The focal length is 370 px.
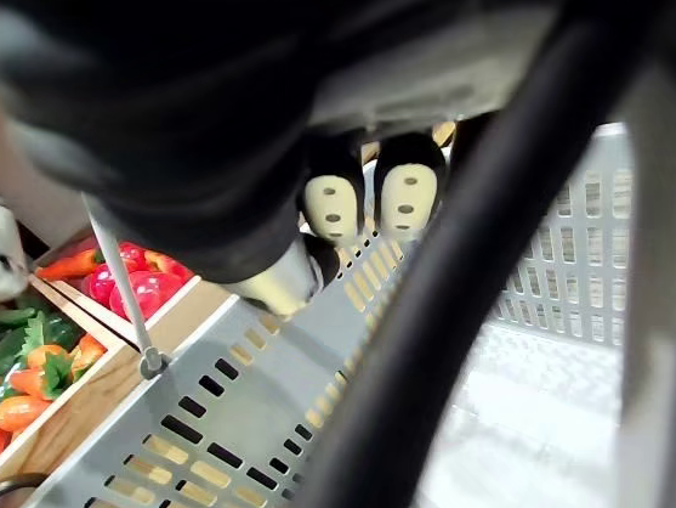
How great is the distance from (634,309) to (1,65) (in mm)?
124

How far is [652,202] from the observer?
0.068 metres

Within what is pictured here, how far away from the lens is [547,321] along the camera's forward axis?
0.308 meters

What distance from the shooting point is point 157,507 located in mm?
202

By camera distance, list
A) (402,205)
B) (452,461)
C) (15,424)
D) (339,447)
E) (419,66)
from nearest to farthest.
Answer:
(339,447) < (419,66) < (402,205) < (452,461) < (15,424)

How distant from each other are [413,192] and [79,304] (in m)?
0.713

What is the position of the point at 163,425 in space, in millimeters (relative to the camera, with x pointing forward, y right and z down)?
(209, -101, 99)

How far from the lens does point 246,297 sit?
3.87 inches

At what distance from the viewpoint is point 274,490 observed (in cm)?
24.5

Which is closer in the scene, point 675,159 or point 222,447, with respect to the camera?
point 675,159

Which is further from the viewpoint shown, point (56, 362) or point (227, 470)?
point (56, 362)

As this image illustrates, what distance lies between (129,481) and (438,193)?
215mm

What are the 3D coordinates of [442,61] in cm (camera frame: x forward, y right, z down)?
(6.4, 1.8, -3.3)

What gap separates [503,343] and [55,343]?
26.45 inches

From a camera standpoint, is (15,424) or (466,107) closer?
(466,107)

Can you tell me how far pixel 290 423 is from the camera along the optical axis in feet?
0.846

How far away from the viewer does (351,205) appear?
3.76 inches

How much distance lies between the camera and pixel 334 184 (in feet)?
0.288

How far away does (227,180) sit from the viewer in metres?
0.061

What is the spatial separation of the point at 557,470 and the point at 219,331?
0.256m

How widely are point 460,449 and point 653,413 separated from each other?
225mm

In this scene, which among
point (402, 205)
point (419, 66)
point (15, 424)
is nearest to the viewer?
point (419, 66)

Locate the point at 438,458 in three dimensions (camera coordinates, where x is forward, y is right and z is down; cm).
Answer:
(28.9, 8.0, 16.2)
